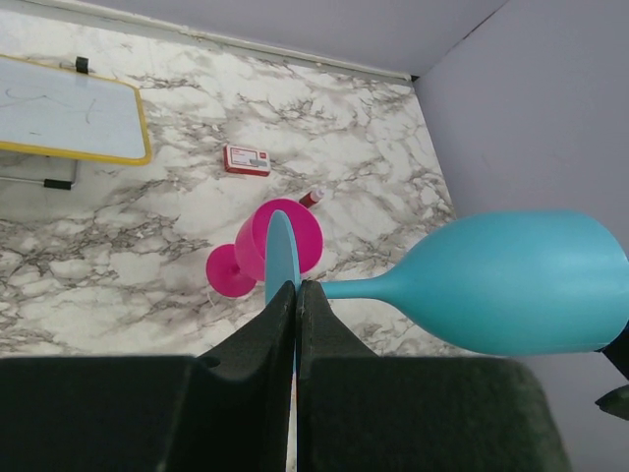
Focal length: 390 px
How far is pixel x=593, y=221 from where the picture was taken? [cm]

It's about 19.4 centimetres away.

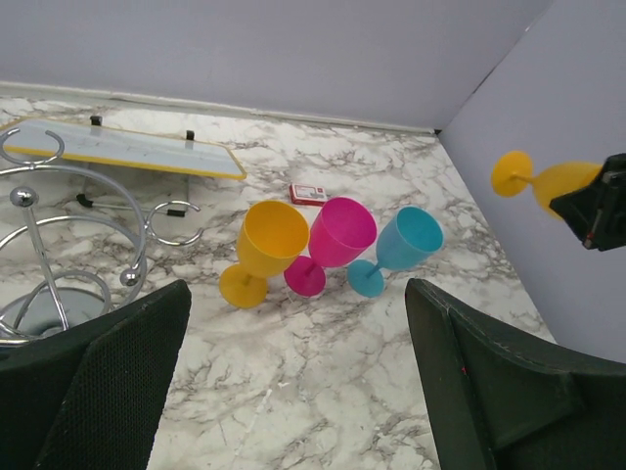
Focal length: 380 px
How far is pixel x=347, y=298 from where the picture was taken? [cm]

It's about 65.4 centimetres away.

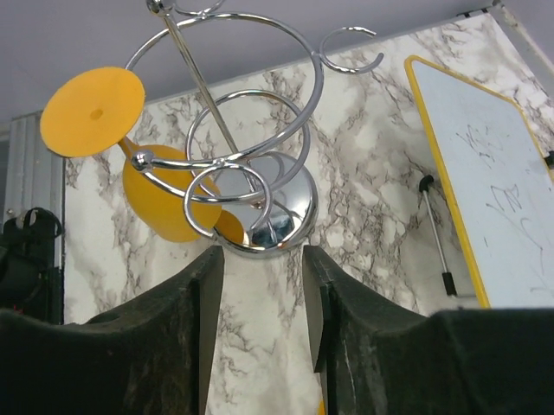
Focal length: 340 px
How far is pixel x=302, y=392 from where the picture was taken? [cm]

It's about 36.6 centimetres away.

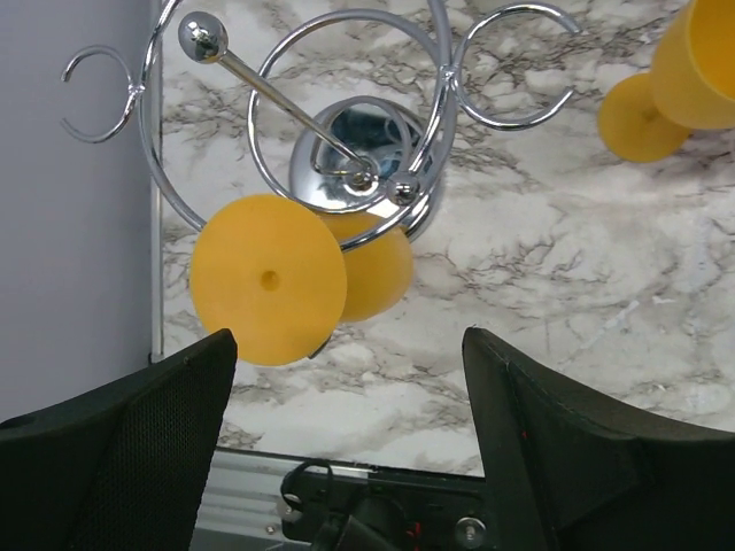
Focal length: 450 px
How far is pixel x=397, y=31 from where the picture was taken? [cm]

It's about 41.6 centimetres away.

